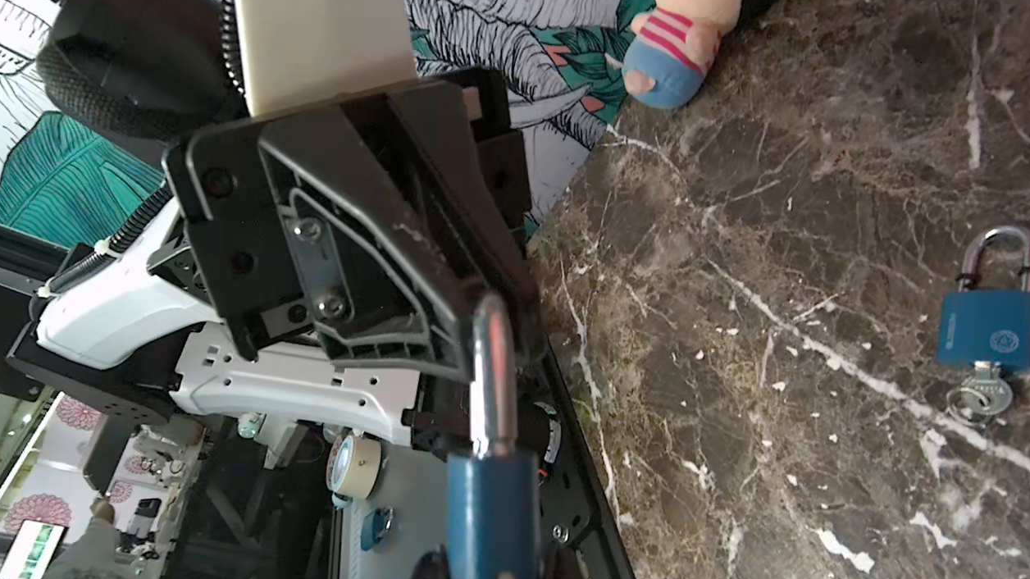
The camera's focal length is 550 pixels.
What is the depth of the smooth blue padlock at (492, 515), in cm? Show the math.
Physical size ≈ 1.3 cm
Opposite edges: (448, 515), (540, 515)
Size in pixels = 540 - 448 = 92 px
Depth = focal length × physical size / size in pixels = 550 × 1.3 / 92 = 7.8 cm
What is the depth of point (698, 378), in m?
0.42
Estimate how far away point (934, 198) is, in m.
0.32
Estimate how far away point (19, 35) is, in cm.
55.9
